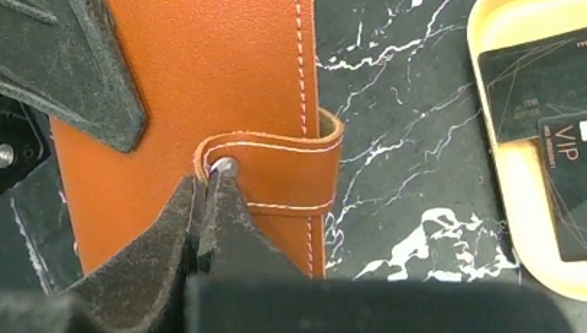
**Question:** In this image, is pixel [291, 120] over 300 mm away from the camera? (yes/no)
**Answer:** No

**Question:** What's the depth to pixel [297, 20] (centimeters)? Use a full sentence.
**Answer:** The distance between the lens and pixel [297, 20] is 13.7 cm.

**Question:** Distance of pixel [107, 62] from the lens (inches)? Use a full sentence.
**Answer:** From the viewpoint of this photo, pixel [107, 62] is 5.6 in away.

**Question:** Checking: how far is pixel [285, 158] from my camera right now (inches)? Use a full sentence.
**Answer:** Seen from the camera, pixel [285, 158] lies at a depth of 5.9 in.

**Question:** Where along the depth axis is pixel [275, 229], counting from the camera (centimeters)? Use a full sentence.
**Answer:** Relative to the camera, pixel [275, 229] sits at a depth of 16.2 cm.

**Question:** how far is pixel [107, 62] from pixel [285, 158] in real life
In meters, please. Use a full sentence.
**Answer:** From pixel [285, 158] to pixel [107, 62] it is 0.047 m.

